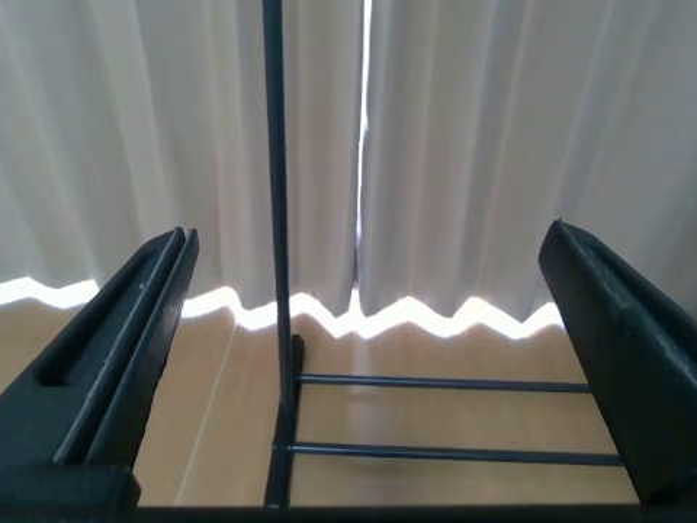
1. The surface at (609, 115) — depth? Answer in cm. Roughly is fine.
86 centimetres
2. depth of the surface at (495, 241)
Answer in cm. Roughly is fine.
104 centimetres
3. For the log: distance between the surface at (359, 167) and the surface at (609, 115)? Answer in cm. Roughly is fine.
46 centimetres
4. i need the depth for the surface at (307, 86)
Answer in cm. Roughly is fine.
89 centimetres
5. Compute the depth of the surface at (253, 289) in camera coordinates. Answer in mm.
1113 millimetres
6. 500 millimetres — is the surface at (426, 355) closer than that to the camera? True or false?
false
